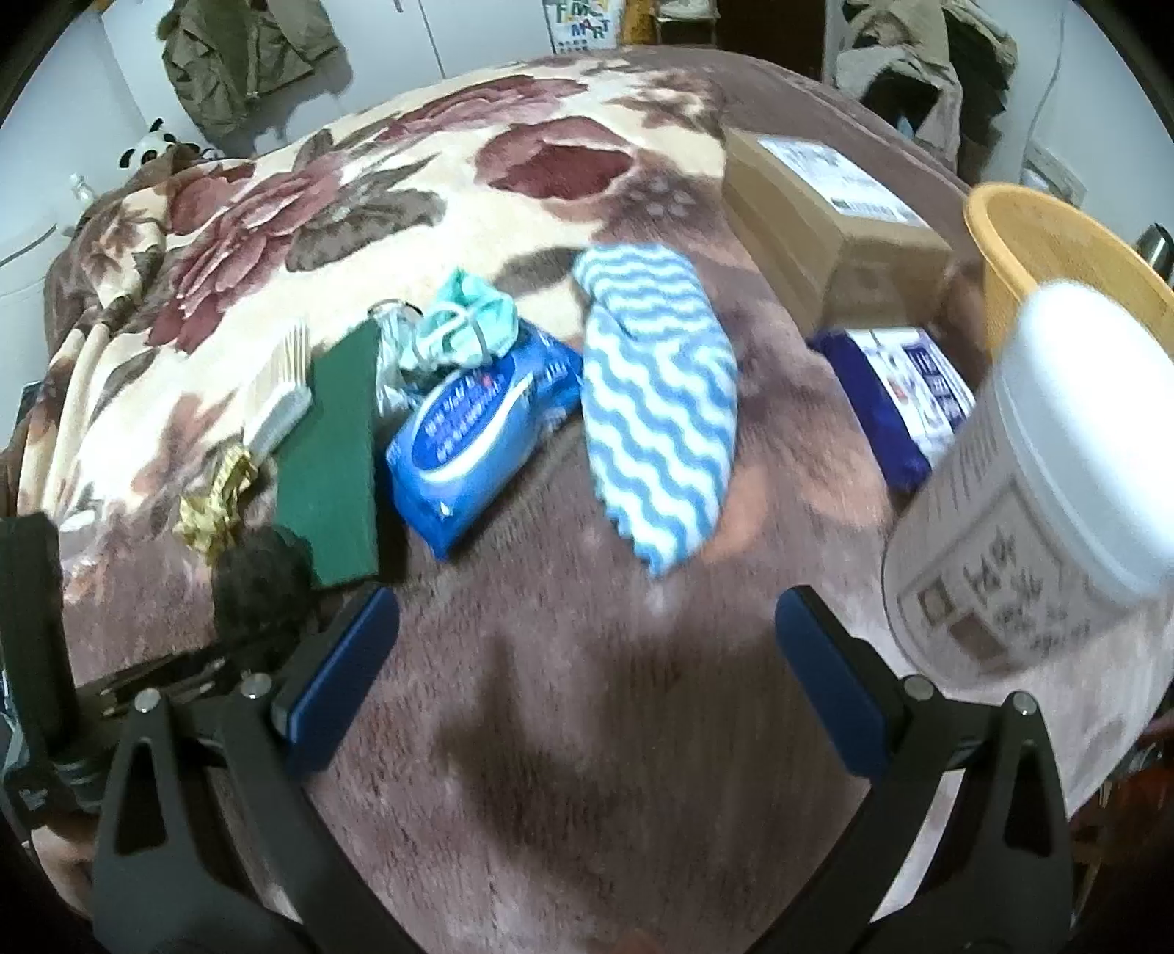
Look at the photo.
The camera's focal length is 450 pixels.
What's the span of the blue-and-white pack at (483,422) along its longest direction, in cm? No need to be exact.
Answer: 11 cm
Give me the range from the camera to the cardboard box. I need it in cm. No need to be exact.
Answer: 18 cm
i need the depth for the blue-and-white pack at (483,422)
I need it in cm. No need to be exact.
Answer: 20 cm
